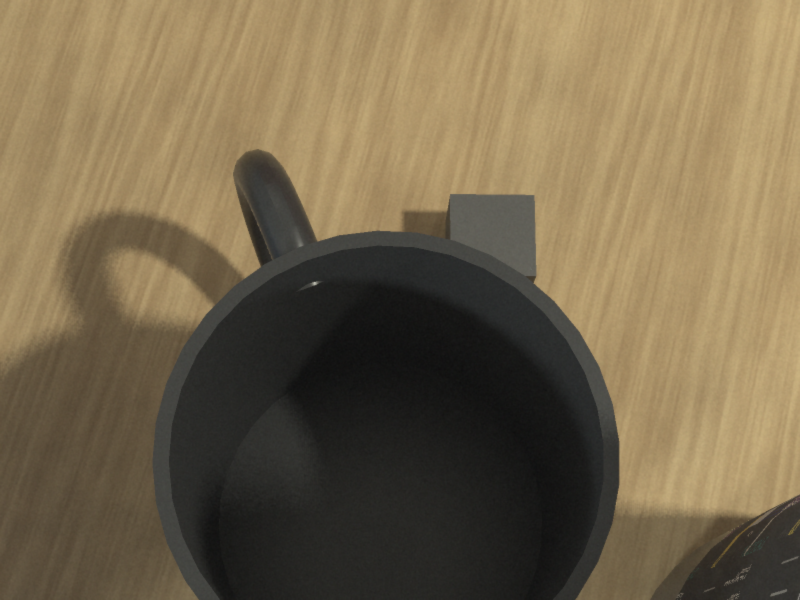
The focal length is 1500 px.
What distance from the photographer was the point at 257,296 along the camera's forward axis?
0.945 feet

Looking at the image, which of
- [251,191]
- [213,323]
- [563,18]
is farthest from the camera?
[563,18]

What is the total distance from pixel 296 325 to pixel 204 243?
0.251 ft

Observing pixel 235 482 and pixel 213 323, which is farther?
pixel 235 482

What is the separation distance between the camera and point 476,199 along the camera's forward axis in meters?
0.375

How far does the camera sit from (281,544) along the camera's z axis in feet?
1.208

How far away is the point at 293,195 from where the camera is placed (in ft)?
0.998

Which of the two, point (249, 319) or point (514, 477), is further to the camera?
point (514, 477)

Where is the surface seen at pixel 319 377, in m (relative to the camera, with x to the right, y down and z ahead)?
(-0.020, 0.020, 0.380)

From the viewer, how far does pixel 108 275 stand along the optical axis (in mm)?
390

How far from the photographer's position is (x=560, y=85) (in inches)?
16.03

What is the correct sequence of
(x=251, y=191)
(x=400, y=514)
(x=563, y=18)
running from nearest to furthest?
1. (x=251, y=191)
2. (x=400, y=514)
3. (x=563, y=18)

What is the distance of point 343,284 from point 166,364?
9.2 cm

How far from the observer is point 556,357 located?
0.971ft

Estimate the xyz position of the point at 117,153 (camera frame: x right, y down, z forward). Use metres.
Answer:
(-0.075, -0.039, 0.399)

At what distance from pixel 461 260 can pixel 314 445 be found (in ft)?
0.343

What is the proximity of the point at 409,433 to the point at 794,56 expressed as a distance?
15.0 cm

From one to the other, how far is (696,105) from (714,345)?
0.067 metres

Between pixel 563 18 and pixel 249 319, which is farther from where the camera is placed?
pixel 563 18

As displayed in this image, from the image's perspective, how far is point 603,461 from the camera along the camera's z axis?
27.6 centimetres

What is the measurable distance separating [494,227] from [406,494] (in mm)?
70

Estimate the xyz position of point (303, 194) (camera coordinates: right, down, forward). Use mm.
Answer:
(-26, -28, 397)

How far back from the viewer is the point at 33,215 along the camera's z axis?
0.394m
